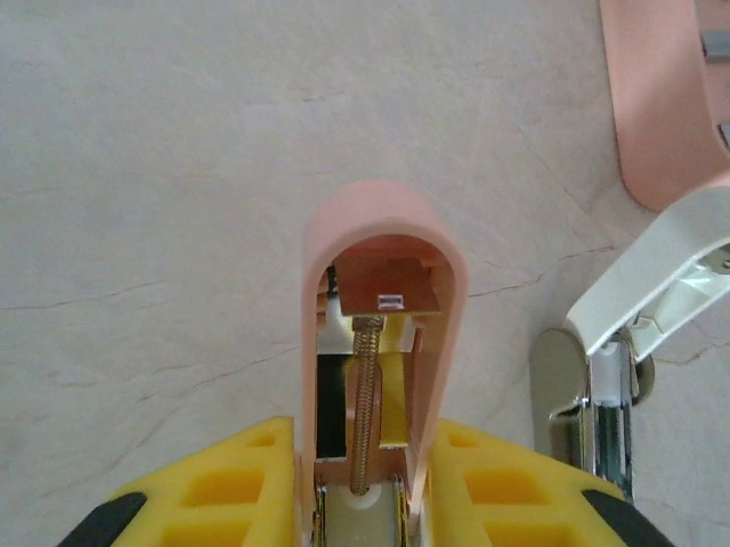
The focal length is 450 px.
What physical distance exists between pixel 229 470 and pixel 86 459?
7.7 centimetres

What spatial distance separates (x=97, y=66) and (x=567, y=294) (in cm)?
17.8

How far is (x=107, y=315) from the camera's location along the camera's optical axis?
129mm

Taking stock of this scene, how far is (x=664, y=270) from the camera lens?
108 millimetres

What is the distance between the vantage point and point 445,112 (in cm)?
16.8

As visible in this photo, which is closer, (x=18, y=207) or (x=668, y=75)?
(x=18, y=207)

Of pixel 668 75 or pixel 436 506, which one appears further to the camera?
pixel 668 75

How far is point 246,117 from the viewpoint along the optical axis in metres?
0.15

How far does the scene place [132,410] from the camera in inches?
4.96

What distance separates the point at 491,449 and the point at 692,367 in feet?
0.48

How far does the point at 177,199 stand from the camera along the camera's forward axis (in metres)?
0.14

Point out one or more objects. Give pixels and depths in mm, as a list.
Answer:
- white-and-pink stapler (382, 262): 61 mm

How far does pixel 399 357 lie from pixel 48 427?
10.6cm

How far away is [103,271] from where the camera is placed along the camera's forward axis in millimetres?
131

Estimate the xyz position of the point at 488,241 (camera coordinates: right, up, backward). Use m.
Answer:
(0.047, 0.012, -0.162)

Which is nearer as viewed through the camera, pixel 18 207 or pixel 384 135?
pixel 18 207

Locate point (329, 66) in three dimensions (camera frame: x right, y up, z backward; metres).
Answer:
(-0.011, 0.075, -0.160)

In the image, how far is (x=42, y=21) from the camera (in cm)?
14.0
